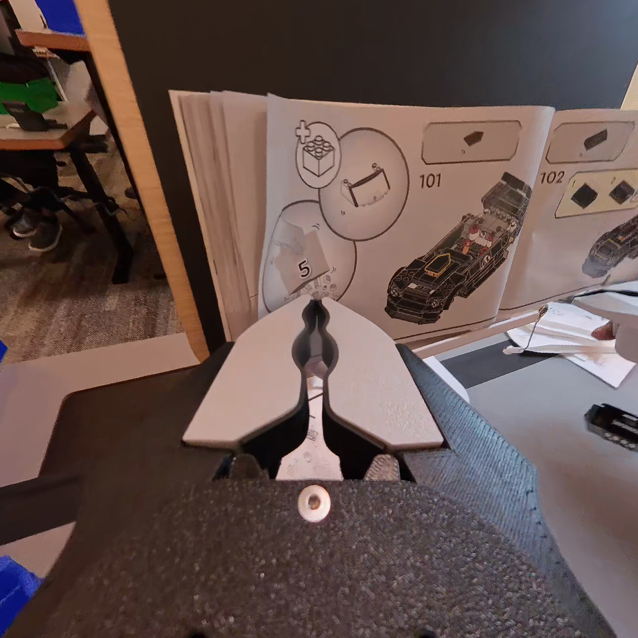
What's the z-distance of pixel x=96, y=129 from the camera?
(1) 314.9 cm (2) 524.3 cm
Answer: 1
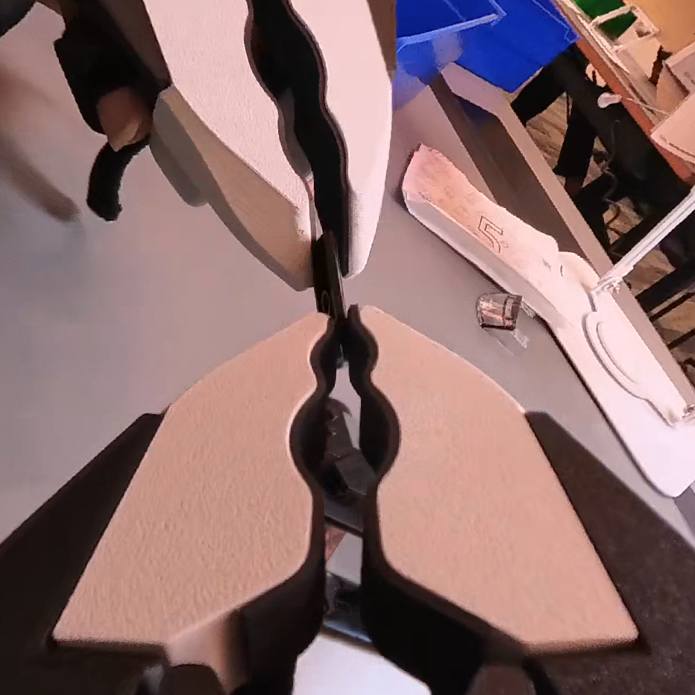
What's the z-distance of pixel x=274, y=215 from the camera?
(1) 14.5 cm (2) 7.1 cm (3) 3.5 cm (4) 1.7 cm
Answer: 1
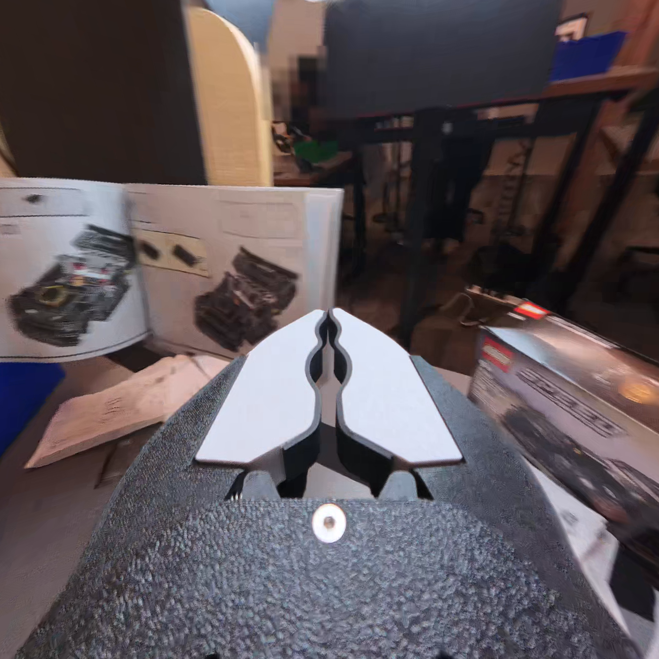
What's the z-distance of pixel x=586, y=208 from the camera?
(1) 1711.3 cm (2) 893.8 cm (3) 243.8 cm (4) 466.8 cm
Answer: 3
